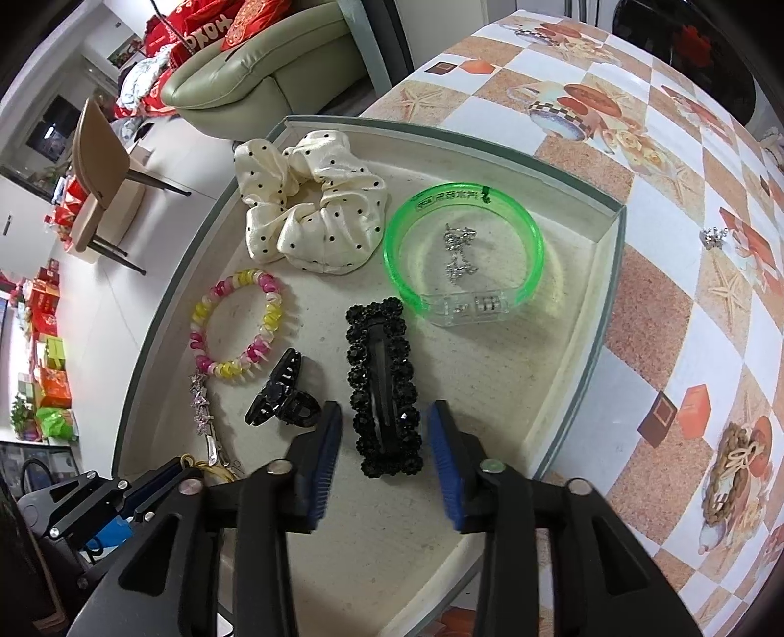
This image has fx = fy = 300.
Operator: how far away is the tray at (385,558) from the black beaded hair clip at (382,383)
Measure in centimetres. A rough figure will do. Just the number.
Robot: 9
Operator: Longest side of the black beaded hair clip at (382,383) — how long? Measure in centimetres. A rough figure will do. Just the number.
Robot: 8
Operator: What's the actual width across the black beaded hair clip at (382,383)? Measure in centimetres. A rough figure will do. Just the number.
Robot: 3
Operator: From where this photo was taken, how far away is the black beaded hair clip at (382,383)? Measure in centimetres. A rough figure will do. Just the number.
Robot: 13
